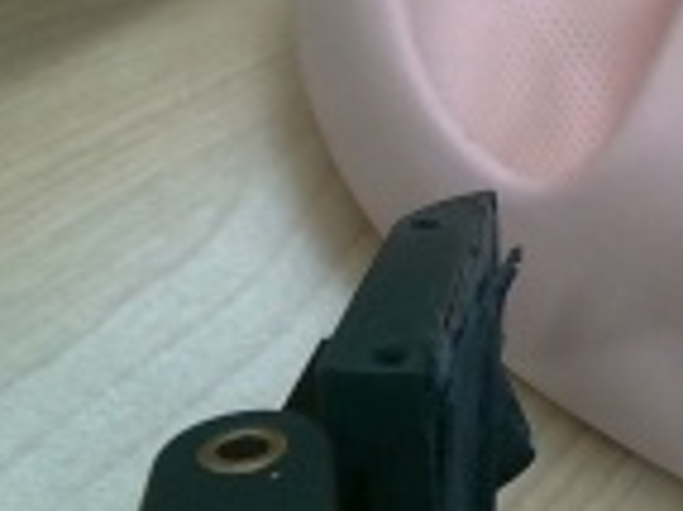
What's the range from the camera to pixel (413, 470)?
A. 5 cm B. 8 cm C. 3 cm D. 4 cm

B. 8 cm

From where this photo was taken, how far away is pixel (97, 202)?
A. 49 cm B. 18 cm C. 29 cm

B. 18 cm

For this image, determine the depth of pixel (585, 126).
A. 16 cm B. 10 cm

A. 16 cm

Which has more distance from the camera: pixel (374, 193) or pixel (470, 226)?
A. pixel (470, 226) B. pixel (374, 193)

B. pixel (374, 193)

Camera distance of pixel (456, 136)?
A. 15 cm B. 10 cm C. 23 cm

A. 15 cm

